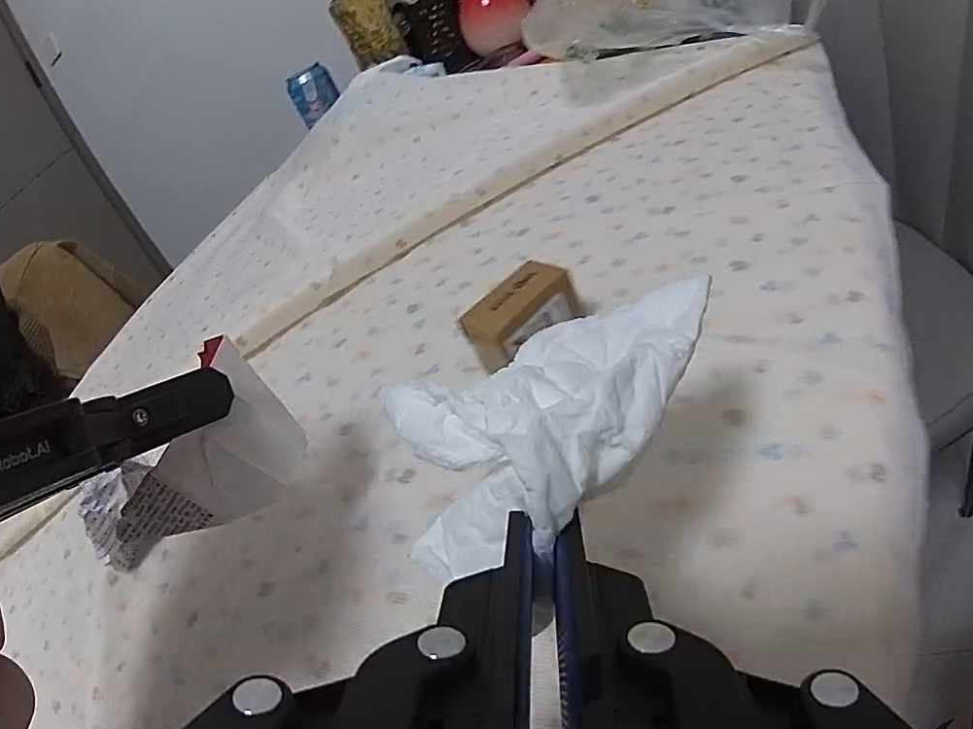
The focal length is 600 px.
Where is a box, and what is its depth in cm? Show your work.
Pixel: (538, 298)
Opposite edges: (472, 343), (568, 278)
Size in the image = √((568 - 472)² + (343 - 278)²) = 116 px
True size ≈ 4.9 cm
Distance from the camera = focal length · true size / size in the image = 600 · 4.9 / 116 = 25.3 cm
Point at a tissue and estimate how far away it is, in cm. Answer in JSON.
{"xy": [571, 412], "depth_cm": 13.3}
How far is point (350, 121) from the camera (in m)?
0.563
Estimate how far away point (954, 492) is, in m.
0.812
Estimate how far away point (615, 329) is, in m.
0.161
